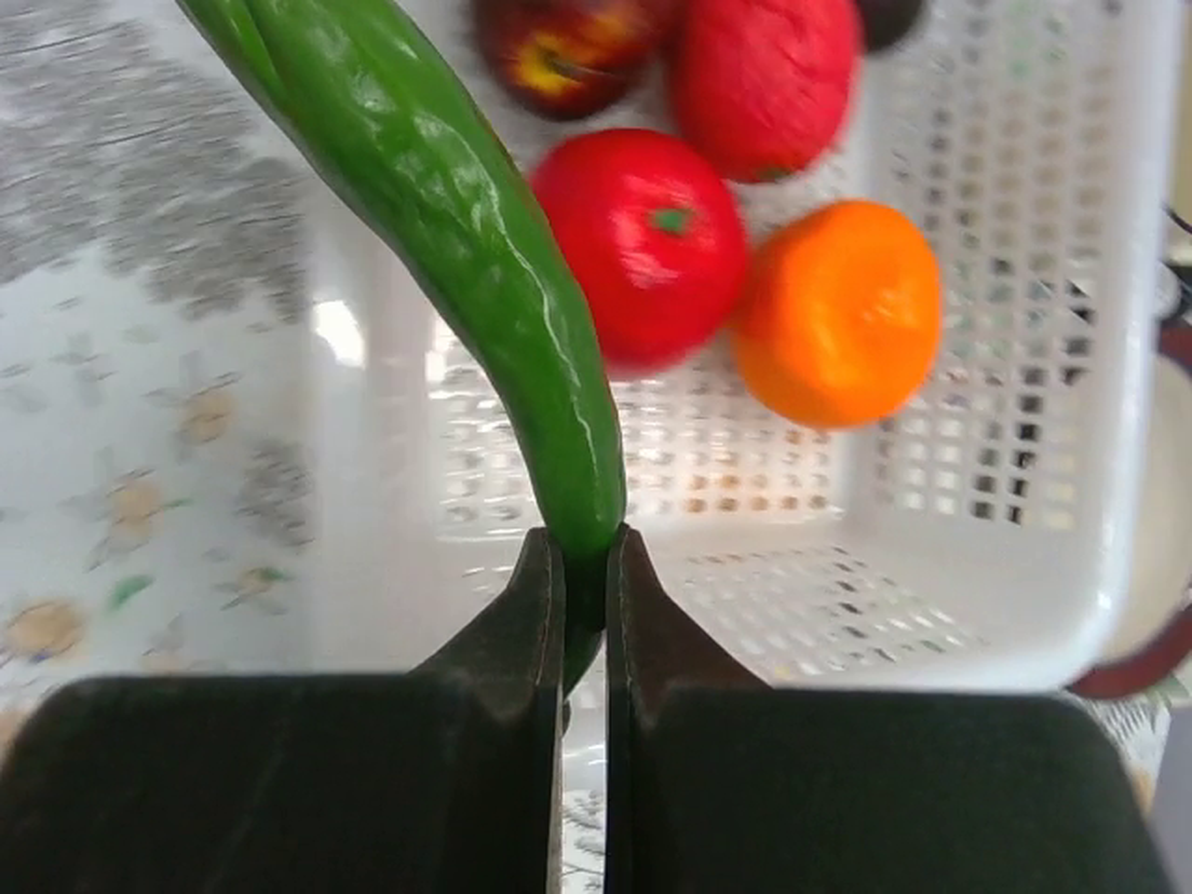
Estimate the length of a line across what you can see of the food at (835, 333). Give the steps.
Real size ≈ 8.0 cm
Edge pixels: (804, 423), (881, 205)
Apparent size = √((881 − 804)² + (423 − 205)²) = 231 px
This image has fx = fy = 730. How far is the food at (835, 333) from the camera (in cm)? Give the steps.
Distance from the camera = focal length × real size ÷ apparent size = 730 × 8.0 ÷ 231 = 25.3 cm
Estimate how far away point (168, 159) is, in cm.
21.7
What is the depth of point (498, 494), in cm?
26.5
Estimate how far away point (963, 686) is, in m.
0.232
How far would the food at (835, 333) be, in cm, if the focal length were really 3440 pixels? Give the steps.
Distance from the camera = focal length × real size ÷ apparent size = 3440 × 8.0 ÷ 231 = 119.1 cm
